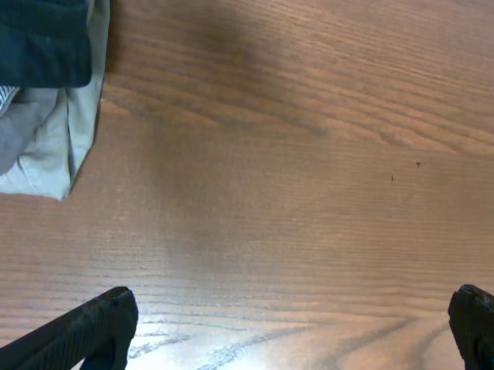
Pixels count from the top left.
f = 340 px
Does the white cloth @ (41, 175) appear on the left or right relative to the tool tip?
Left
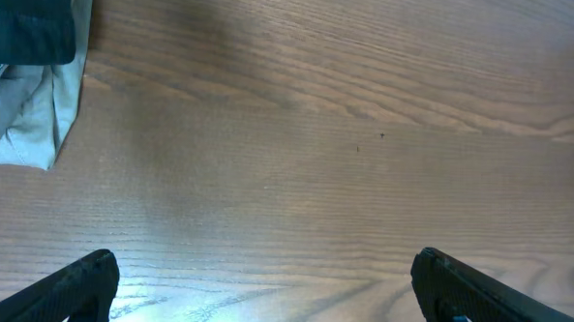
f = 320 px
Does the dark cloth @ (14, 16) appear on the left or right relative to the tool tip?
Left
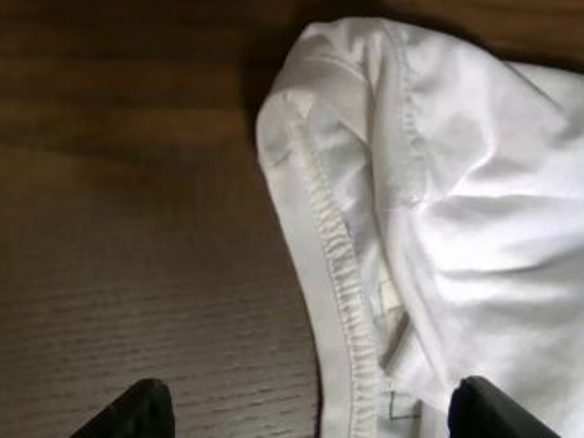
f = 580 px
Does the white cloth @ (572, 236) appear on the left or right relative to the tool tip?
Right
